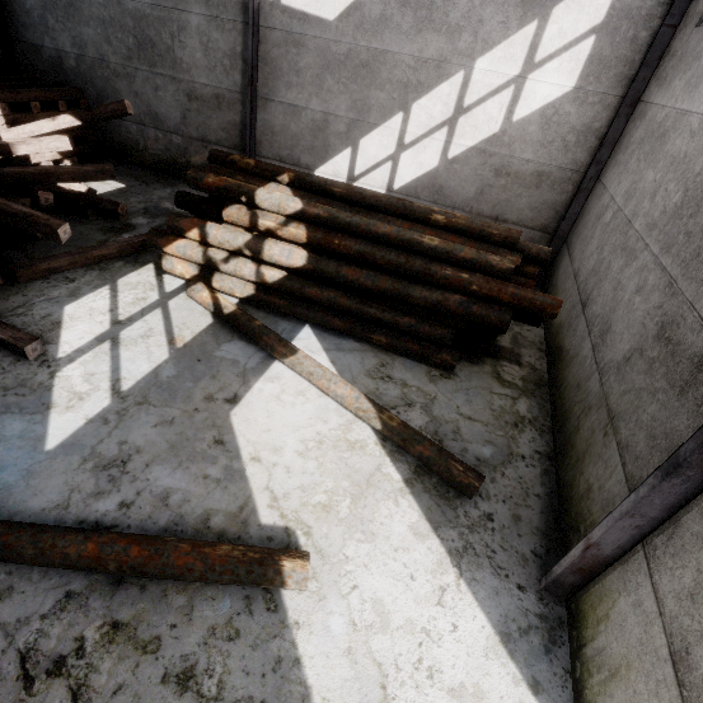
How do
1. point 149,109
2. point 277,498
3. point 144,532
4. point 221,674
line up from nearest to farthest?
1. point 221,674
2. point 144,532
3. point 277,498
4. point 149,109

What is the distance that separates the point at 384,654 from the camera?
10.9 feet

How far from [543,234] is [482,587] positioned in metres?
8.25

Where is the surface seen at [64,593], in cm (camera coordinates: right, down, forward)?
(-240, 202, 318)

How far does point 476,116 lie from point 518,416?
6.57 m

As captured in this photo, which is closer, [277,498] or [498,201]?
[277,498]

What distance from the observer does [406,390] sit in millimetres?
6110

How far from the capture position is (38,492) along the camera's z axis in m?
3.80

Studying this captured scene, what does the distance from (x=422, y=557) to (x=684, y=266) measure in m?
3.90

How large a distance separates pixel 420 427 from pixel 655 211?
13.2 feet

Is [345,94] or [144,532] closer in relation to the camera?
[144,532]

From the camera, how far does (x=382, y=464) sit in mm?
4907

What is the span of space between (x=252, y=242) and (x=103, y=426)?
3648 millimetres

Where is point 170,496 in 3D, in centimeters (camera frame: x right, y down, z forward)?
(-187, 150, 405)

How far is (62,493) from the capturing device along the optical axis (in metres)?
3.84

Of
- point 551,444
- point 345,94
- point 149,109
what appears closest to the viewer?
point 551,444

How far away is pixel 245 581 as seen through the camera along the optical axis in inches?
132

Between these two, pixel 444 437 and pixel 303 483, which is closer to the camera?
pixel 303 483

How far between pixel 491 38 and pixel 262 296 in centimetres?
674

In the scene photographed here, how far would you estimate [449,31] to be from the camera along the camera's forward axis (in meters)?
8.40

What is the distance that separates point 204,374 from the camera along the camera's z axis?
5579 mm

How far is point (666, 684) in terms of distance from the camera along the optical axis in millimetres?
2572

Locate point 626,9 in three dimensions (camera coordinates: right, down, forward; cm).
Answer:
(471, -588, 754)
